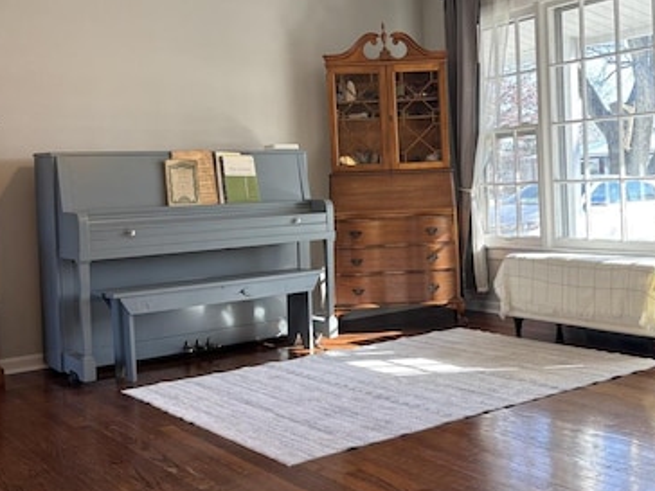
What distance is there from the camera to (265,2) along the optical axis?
6150mm

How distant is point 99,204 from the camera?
509cm

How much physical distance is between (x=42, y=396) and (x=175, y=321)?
0.94 m

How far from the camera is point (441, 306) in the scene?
6.39 meters

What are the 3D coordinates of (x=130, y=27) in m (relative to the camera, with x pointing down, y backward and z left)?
(-1.37, -5.65, 1.23)

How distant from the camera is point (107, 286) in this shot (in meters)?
5.23

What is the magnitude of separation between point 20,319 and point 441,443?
3.00m

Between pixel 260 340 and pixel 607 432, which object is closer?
pixel 607 432

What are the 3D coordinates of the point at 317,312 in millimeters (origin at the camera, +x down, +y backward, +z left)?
(452, -6104, 61)

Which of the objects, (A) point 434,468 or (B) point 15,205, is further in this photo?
(B) point 15,205

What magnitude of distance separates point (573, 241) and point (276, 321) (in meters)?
2.02

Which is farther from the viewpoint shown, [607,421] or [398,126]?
[398,126]

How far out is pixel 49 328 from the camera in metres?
5.29

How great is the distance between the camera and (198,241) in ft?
16.8

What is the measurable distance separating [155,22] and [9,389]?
2406 millimetres

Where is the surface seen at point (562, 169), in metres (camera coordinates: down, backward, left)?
(-0.51, -5.83, -1.58)

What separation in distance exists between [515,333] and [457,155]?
1.53 meters

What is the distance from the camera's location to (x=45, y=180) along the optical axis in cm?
514

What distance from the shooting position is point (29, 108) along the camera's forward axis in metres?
5.35

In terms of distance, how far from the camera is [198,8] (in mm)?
5883

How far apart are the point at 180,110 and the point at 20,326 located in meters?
1.65
